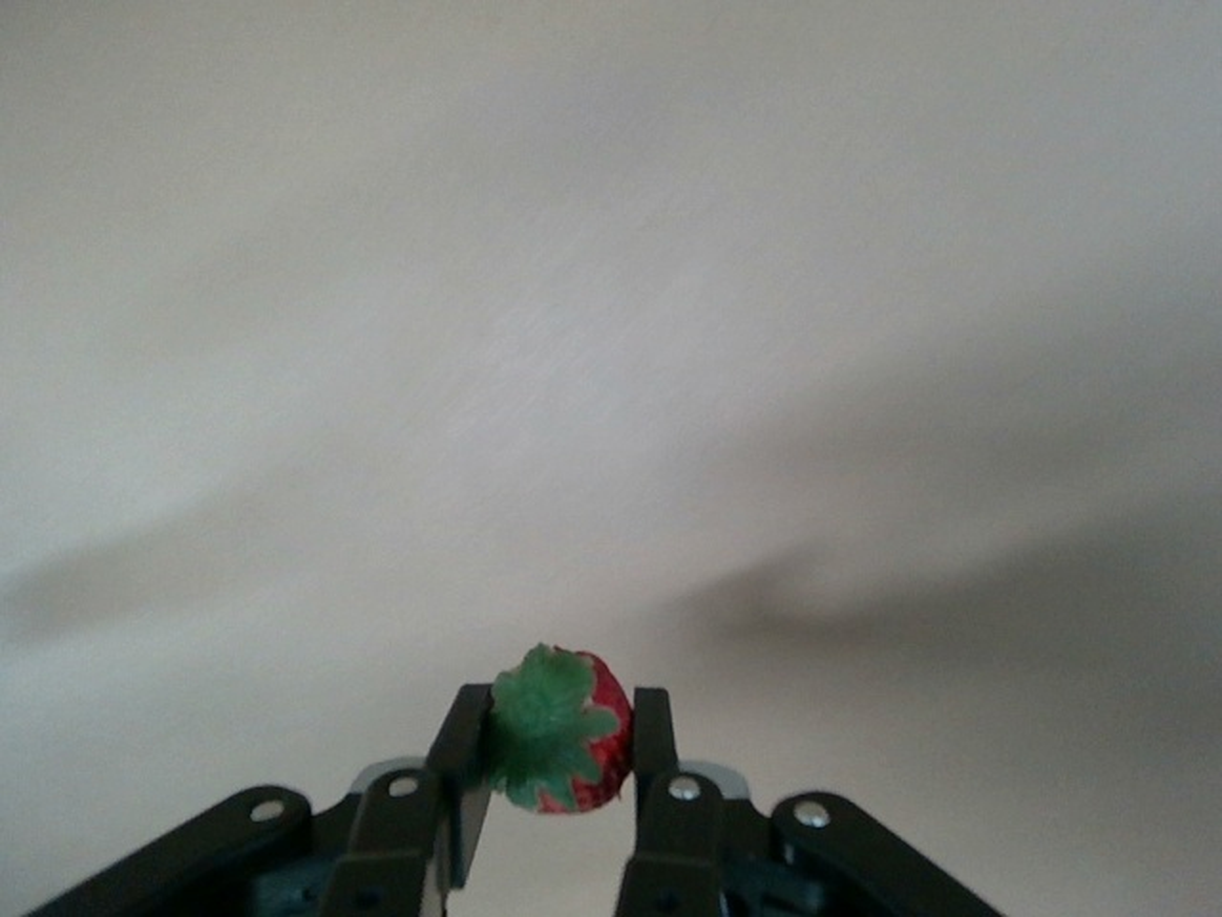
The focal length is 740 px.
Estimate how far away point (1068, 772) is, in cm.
21.3
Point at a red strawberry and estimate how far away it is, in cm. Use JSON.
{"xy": [558, 746], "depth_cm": 13.8}
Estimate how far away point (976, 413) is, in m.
0.208
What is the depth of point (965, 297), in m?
0.205
